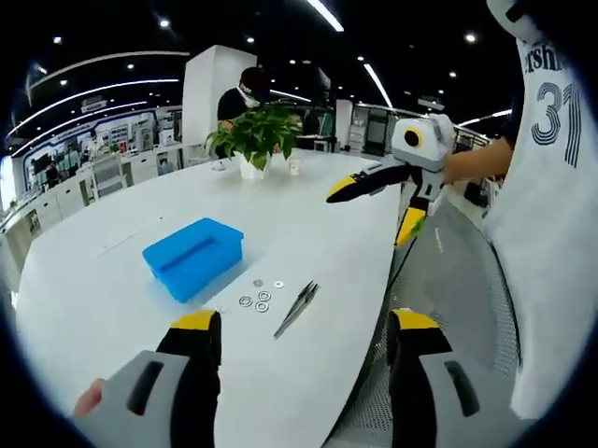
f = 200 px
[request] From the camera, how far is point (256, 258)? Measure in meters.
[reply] about 0.371 meters
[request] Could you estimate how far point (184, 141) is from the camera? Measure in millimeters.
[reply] about 2818 millimeters
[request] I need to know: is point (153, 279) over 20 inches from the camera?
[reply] nope
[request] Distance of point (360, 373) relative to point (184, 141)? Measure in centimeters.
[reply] about 378.2 centimeters
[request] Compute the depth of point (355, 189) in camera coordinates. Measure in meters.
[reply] about 0.237 meters
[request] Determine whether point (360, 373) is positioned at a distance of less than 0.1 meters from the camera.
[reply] nope
